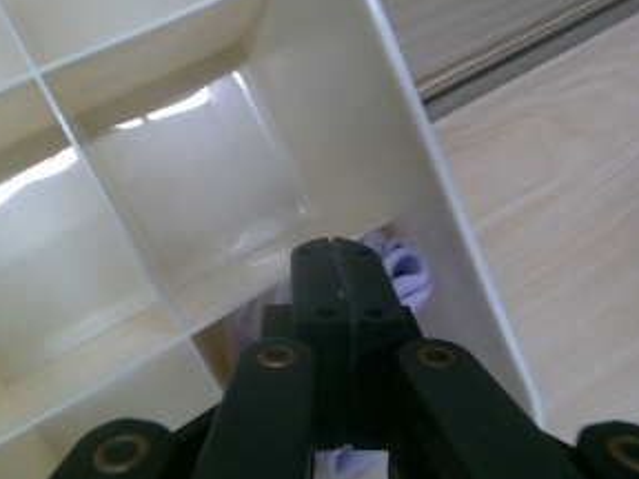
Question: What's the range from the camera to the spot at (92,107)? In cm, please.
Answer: 13.6 centimetres

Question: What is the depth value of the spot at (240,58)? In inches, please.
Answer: 5.9 inches

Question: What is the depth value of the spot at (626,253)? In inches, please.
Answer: 8.6 inches

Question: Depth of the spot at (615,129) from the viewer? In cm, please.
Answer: 21.1 centimetres

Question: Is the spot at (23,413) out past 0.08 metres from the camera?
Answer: yep

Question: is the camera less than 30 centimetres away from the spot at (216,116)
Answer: yep

